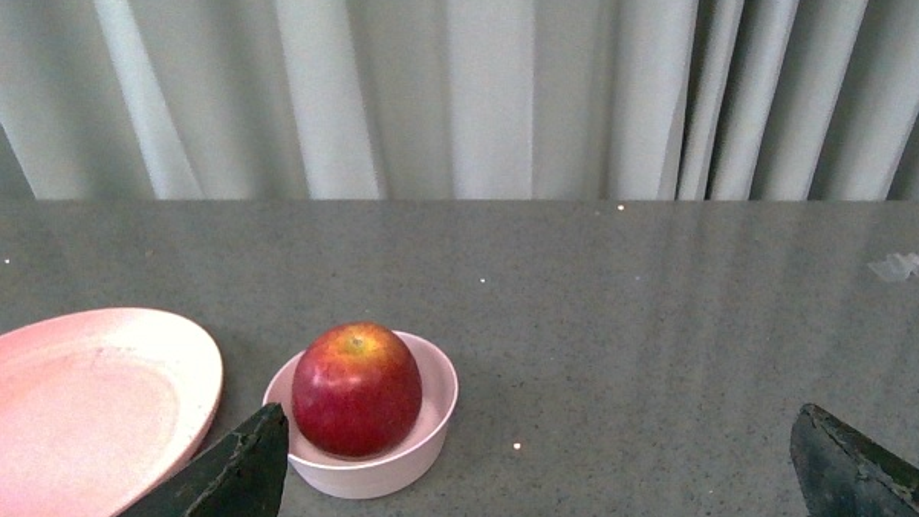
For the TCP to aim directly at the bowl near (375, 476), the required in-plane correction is seven centimetres to the left and twenty centimetres down.
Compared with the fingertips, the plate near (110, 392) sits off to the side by twenty-eight centimetres to the left.
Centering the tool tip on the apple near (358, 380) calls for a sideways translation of eight centimetres to the left.
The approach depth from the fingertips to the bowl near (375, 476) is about seventeen centimetres.
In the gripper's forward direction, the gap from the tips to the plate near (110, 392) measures twenty-six centimetres.
